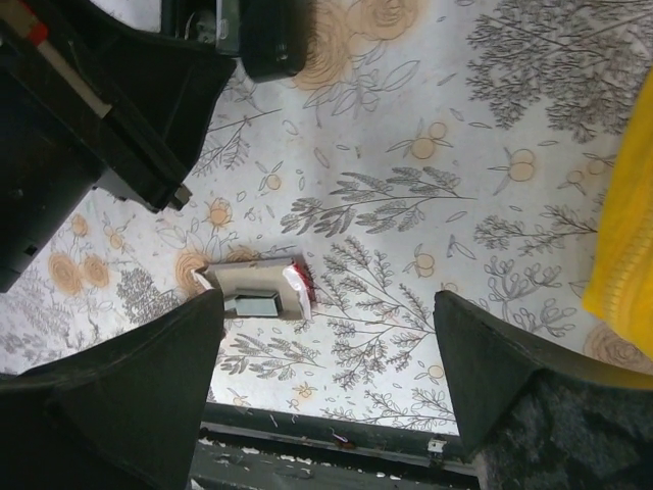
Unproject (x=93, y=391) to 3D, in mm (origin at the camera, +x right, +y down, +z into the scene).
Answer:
(-41, 24, 68)

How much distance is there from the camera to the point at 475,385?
4.12 inches

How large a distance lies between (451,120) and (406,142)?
0.078 feet

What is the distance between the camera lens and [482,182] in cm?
19.5

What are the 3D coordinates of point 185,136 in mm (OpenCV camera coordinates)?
(-68, -54, 188)

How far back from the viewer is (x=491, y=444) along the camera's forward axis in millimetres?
95

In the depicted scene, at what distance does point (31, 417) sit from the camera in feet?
0.178

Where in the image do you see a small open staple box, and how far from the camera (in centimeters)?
(255, 285), 26.7 centimeters

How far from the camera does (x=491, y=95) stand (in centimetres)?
18.2

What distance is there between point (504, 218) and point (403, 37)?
3.94 inches

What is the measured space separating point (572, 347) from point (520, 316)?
0.029 metres

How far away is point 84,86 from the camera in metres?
0.131

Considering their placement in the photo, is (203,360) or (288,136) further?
(288,136)

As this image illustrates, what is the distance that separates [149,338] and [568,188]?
0.598 ft

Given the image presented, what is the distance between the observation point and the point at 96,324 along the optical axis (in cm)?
34.9

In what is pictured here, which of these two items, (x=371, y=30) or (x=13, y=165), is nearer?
(x=13, y=165)

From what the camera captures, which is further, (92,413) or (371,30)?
(371,30)

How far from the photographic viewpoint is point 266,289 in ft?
0.866
